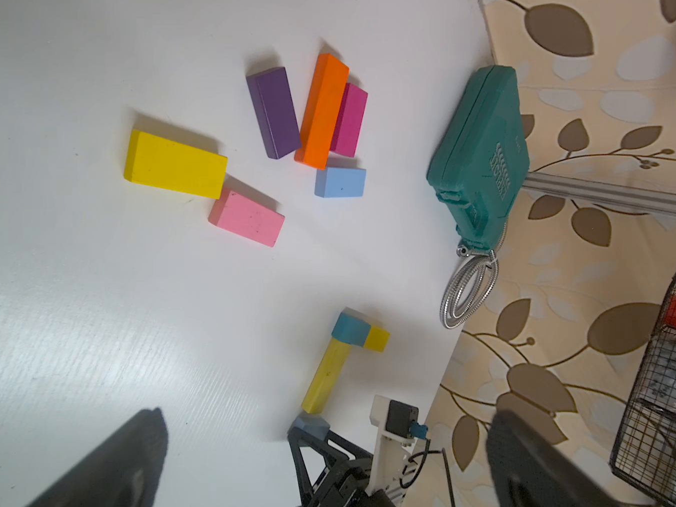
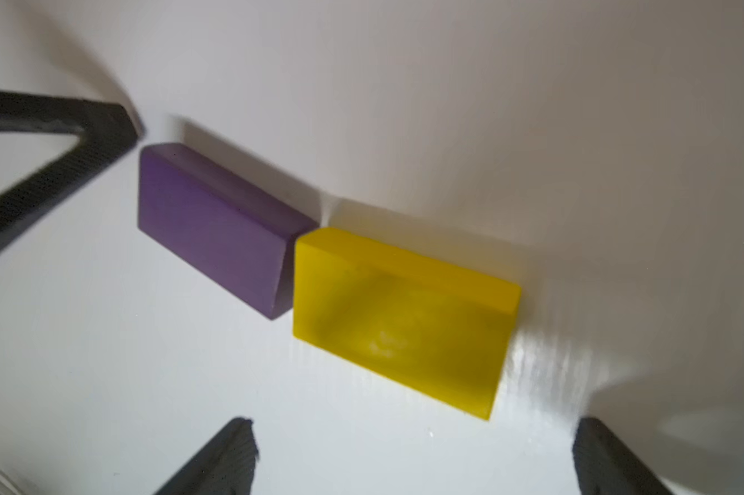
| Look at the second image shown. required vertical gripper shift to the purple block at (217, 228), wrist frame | 3.9 centimetres up. |
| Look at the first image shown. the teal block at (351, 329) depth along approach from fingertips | 26.2 centimetres. |
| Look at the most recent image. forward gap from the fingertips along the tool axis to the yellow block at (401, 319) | 1.2 centimetres. |
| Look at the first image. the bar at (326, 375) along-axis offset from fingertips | 23.1 centimetres. |
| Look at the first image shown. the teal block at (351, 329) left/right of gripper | Right. |
